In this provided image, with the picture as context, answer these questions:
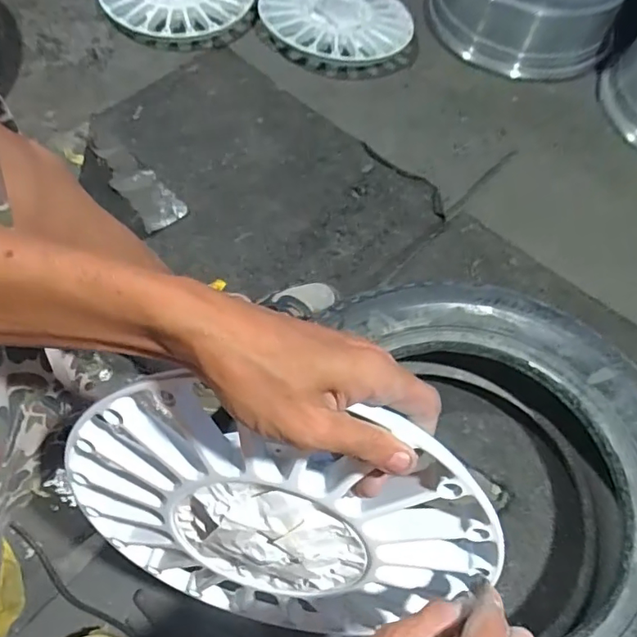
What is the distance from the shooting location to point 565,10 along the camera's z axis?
1.144 m

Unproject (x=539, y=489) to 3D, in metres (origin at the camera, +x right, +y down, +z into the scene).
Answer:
(0.297, 0.236, 0.710)

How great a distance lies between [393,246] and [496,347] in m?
0.284

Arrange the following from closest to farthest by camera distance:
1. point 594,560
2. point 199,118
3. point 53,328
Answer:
point 53,328, point 594,560, point 199,118

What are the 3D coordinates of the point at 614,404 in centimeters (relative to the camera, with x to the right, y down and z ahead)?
(34.4, 10.7, 63.5)

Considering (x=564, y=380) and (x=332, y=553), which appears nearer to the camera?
(x=332, y=553)

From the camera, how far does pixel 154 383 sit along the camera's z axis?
28.6 centimetres

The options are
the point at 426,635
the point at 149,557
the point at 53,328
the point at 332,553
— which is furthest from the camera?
the point at 149,557

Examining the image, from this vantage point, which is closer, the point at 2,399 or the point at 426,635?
the point at 426,635

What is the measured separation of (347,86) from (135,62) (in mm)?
430

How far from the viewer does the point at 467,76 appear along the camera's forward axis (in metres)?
1.202

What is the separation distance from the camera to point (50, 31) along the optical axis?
1.153 metres

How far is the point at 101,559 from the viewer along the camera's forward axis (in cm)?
59.2

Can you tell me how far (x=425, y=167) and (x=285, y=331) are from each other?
0.822 metres

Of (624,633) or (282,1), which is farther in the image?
(282,1)

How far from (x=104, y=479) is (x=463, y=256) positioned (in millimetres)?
711

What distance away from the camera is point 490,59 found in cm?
125.2

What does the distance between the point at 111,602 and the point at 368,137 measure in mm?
872

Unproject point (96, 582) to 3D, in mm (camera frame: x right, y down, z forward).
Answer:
(-269, 320, 578)

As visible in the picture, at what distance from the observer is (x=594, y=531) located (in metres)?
0.630

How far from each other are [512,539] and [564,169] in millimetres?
691

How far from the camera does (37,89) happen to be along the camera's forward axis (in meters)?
1.038

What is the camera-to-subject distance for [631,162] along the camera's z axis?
1.079m
